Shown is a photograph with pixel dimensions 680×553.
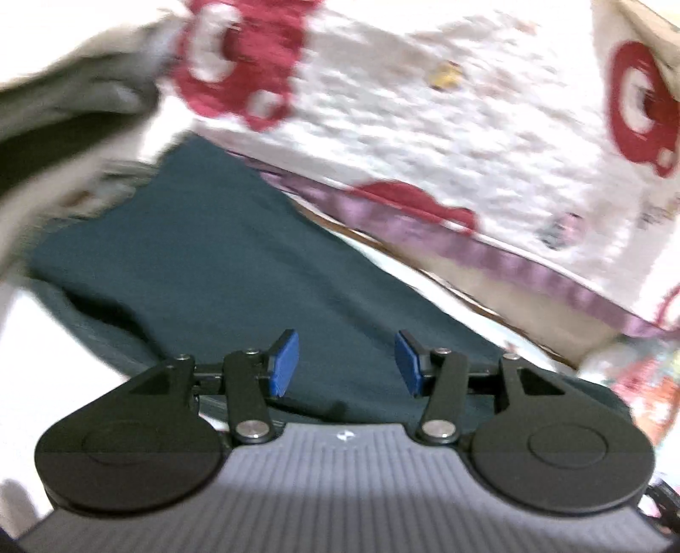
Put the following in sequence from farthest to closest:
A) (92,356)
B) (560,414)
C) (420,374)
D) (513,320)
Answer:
(513,320) → (92,356) → (420,374) → (560,414)

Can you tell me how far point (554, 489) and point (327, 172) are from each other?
0.403 meters

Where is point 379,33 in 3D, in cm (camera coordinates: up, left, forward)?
(25.9, -4.2, 28.6)

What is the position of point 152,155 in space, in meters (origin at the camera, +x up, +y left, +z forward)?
(0.123, 0.210, 0.293)

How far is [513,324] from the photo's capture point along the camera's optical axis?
1.635 feet

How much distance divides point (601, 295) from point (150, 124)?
696mm

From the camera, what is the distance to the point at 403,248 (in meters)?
0.447

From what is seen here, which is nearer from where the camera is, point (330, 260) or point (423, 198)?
point (330, 260)

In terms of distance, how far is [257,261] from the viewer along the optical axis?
0.275 metres

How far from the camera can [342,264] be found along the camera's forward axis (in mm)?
319

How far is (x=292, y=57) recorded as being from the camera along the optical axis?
1.044 ft

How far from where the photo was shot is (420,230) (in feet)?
1.398

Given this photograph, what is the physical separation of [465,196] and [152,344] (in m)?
0.383

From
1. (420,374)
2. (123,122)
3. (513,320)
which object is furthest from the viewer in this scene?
(513,320)

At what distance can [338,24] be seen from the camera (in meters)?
0.285

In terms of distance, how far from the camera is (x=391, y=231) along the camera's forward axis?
0.435m

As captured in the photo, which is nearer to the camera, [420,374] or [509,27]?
[420,374]

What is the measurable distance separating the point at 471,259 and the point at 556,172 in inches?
6.97

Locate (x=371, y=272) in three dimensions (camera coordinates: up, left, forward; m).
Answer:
(-0.007, -0.031, 0.336)

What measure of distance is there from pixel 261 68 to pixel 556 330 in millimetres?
634

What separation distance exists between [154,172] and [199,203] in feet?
0.255

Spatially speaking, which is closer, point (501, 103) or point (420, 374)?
point (420, 374)

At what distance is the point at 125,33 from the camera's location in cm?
13.8
